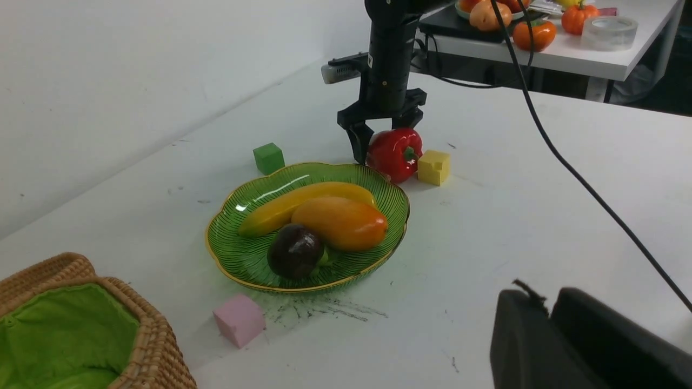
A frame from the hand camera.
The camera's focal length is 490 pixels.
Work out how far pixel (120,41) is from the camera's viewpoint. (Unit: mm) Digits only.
721
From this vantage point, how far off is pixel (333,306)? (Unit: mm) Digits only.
499
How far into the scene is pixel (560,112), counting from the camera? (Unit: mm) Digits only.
794
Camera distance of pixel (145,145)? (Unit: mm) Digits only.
811
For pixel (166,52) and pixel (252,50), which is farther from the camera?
pixel (252,50)
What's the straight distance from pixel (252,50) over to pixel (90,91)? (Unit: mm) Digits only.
309
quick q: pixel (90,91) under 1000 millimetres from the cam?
Yes.
